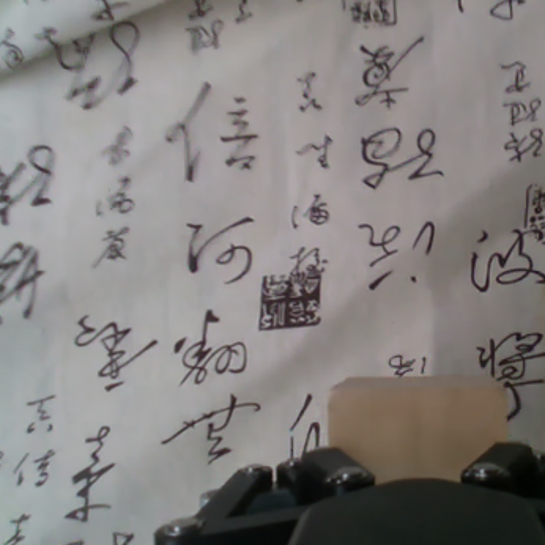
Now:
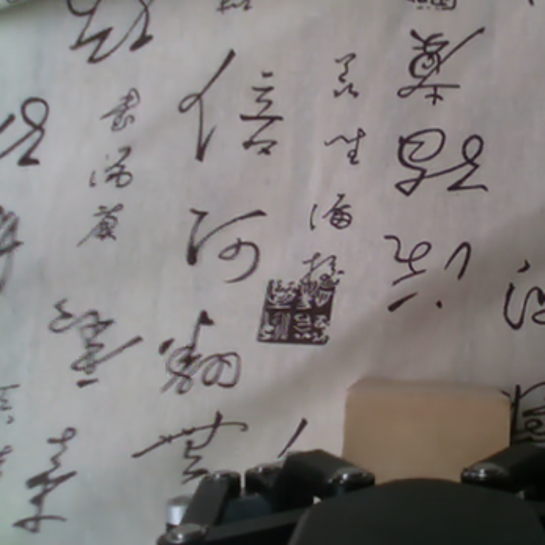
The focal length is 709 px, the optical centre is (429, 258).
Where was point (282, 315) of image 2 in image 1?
[278, 305]
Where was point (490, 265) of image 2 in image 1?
[453, 239]
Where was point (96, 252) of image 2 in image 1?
[110, 271]
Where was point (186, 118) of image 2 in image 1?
[174, 146]
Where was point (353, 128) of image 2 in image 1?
[320, 136]
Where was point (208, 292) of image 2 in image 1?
[211, 293]
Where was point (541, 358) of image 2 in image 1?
[508, 313]
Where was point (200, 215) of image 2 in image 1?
[196, 228]
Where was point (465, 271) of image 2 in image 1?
[431, 247]
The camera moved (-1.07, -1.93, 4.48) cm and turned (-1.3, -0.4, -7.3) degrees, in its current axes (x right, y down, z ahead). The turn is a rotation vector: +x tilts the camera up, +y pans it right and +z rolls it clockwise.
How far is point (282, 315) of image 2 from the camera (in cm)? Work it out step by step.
Match in image 1: (278, 305)
Lens distortion: small
With the camera's turn undone = (278, 305) rotated by (1.3, 0.4, 7.3) degrees = (280, 270)
Parallax in y = 270 - 315 = -45 px
Pixels from centre = 270 - 258 = 12 px
Depth = (focal length × move down - pixels from centre × move ahead) / parallax = (709 × (-1.93) - 12 × 4.48) / (-45) = (-1368.37 - 53.76) / (-45) = -1422.13 / (-45) = 31.6 cm
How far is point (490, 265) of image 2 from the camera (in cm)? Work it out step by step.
Match in image 1: (453, 239)
Lens distortion: small
With the camera's turn undone = (453, 239) rotated by (1.3, 0.4, 7.3) degrees = (461, 226)
Parallax in y = 226 - 265 = -39 px
Pixels from centre = 226 - 258 = -32 px
Depth = (focal length × move down - pixels from centre × move ahead) / parallax = (709 × (-1.93) - (-32) × 4.48) / (-39) = (-1368.37 - (-143.36)) / (-39) = -1225.01 / (-39) = 31.4 cm
